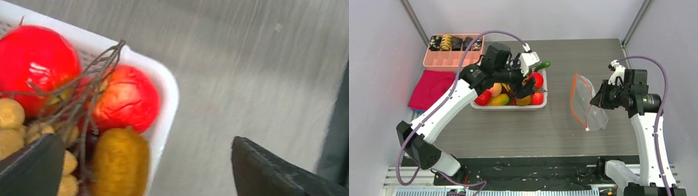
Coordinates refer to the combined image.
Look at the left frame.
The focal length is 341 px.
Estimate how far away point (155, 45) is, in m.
0.433
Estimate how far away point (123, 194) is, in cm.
26.1
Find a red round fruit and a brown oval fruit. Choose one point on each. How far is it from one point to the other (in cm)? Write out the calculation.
Red round fruit: pixel (35, 60), depth ~ 27.7 cm
Brown oval fruit: pixel (118, 167), depth ~ 26.0 cm
Difference in the image plane ~ 10.9 cm
Depth difference = 27.7 - 26.0 = 1.7 cm
Total distance = sqrt(difference in the image plane**2 + depth difference**2) = sqrt(10.9**2 + 1.7**2) = 11.0 cm
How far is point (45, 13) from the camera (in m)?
0.439
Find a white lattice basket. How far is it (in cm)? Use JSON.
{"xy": [166, 87], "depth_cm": 31.9}
